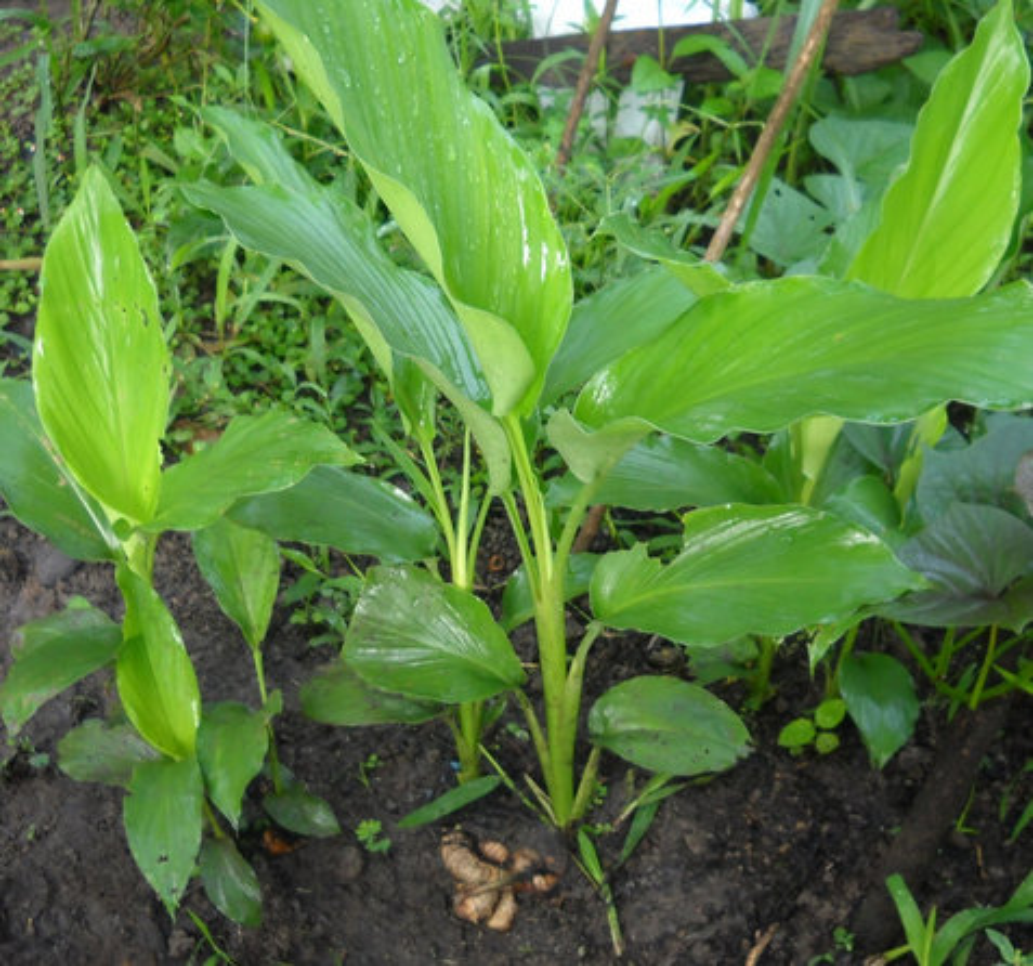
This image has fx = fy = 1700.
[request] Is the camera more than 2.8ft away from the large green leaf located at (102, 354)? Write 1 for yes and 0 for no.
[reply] 1
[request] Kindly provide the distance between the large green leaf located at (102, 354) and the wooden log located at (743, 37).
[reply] around 4.3ft
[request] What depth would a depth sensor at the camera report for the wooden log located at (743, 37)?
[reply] around 8.2ft
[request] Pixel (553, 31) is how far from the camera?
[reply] around 8.7ft
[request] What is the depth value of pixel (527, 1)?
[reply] around 8.6ft
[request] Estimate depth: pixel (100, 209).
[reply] around 5.1ft
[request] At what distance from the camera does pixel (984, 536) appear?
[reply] around 5.0ft
